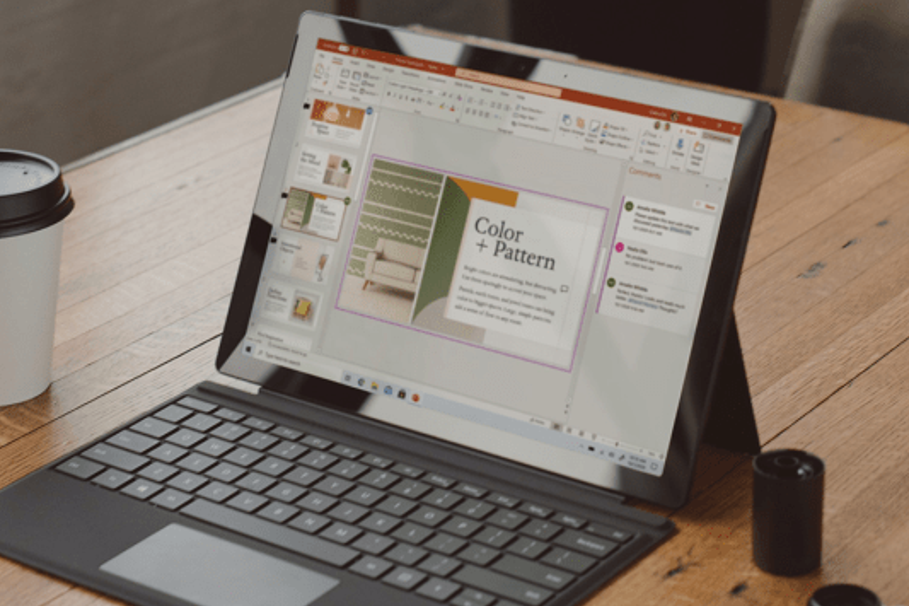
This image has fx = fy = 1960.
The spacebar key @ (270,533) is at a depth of 35.3 inches.
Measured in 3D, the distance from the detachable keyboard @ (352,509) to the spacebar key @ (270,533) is 1.6 inches.
